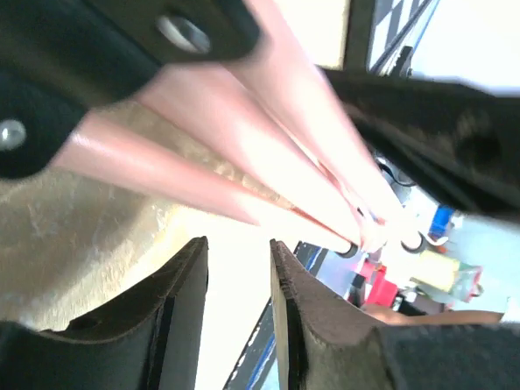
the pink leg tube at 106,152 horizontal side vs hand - left
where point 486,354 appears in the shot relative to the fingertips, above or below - below
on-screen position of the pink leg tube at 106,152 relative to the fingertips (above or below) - above
